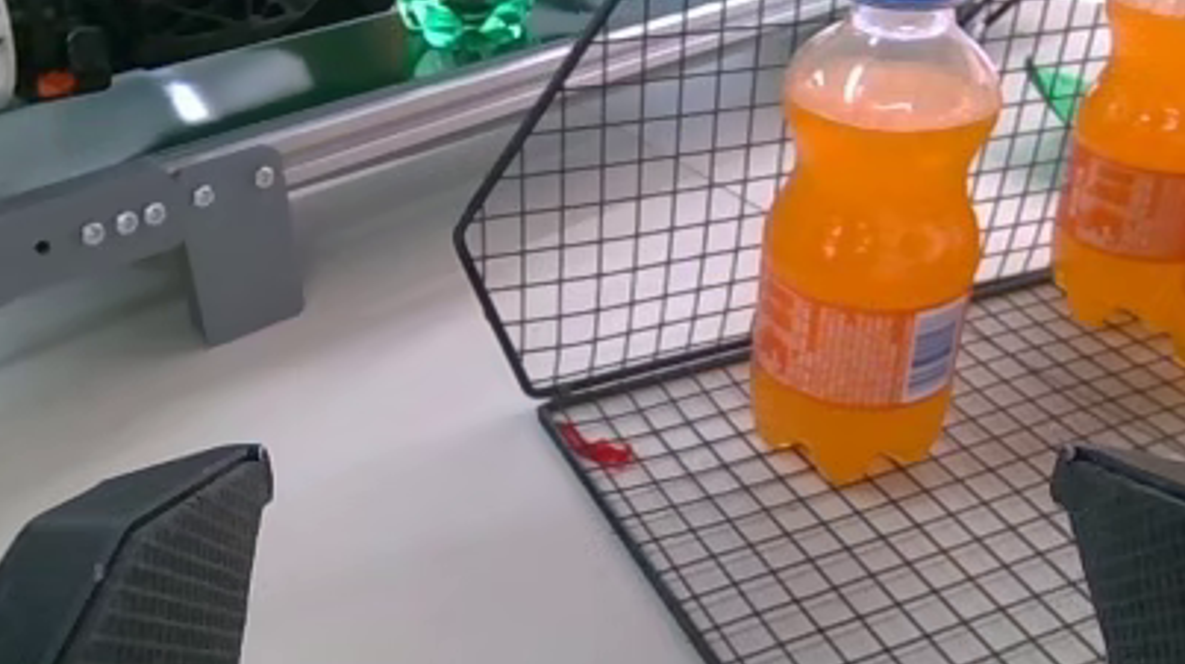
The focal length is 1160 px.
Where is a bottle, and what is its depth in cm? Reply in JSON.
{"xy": [868, 239], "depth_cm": 31.1}
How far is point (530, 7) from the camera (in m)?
0.518
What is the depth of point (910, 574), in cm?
32.8
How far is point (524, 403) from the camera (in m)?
0.401
